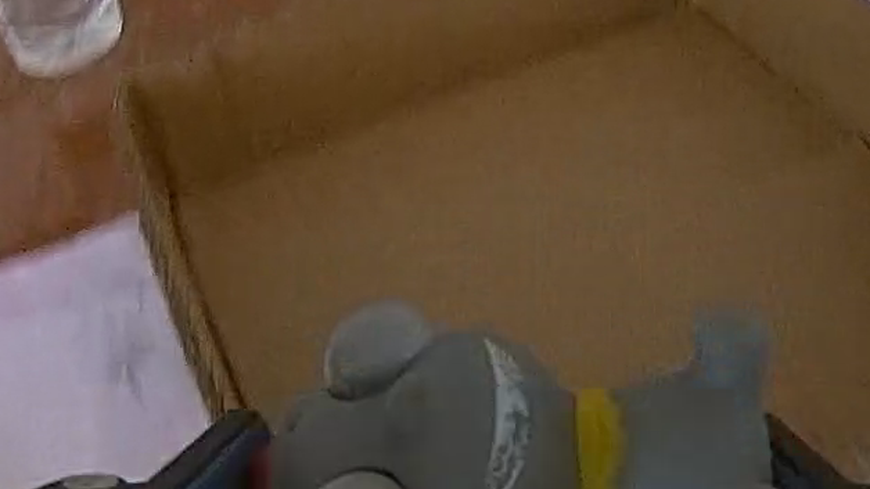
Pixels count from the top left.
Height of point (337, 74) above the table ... 3.9 cm
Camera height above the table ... 27.7 cm
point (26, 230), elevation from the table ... 0.0 cm
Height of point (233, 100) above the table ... 4.5 cm
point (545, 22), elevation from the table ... 2.6 cm
